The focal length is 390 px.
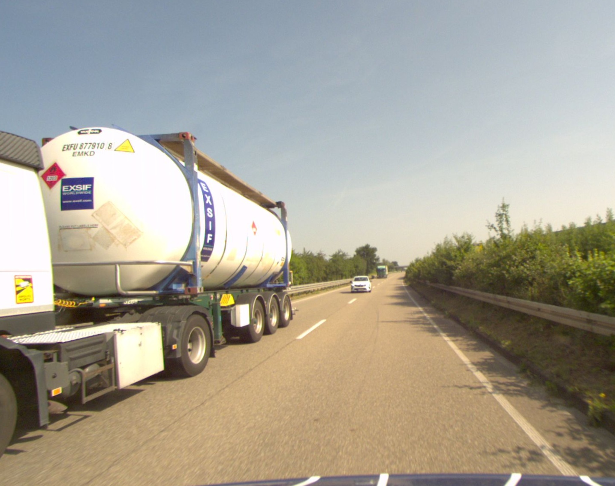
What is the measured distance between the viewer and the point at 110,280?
6.55 metres

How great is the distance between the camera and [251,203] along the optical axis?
12082 mm

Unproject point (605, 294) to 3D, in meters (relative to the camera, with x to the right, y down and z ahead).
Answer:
(4.26, 0.71, 4.84)

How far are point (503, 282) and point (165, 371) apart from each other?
879cm

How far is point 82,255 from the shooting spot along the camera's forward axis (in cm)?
640

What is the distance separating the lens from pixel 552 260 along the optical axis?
8195 mm

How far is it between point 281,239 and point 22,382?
27.8ft

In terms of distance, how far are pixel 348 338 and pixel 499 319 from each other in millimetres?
3992

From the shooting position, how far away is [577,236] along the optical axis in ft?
118

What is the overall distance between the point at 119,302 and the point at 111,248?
87 centimetres

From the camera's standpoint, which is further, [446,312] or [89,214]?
[446,312]

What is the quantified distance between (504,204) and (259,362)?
8.08 meters

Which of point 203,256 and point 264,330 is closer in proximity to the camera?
point 203,256

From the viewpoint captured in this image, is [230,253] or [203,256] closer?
[203,256]

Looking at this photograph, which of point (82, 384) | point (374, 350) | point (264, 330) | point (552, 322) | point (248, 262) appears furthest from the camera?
point (264, 330)

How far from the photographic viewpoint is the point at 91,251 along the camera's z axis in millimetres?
6517

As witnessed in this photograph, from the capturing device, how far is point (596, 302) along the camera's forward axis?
4777 millimetres

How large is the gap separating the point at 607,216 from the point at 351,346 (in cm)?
3585

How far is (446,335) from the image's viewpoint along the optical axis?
9.56 meters

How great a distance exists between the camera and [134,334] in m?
5.96

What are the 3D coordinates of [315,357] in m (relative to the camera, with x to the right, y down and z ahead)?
(0.20, 2.38, 8.07)

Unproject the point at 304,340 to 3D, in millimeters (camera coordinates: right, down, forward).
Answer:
(-20, 2567, 10238)

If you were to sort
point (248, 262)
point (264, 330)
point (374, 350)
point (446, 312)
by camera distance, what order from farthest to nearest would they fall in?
point (446, 312) > point (264, 330) > point (248, 262) > point (374, 350)
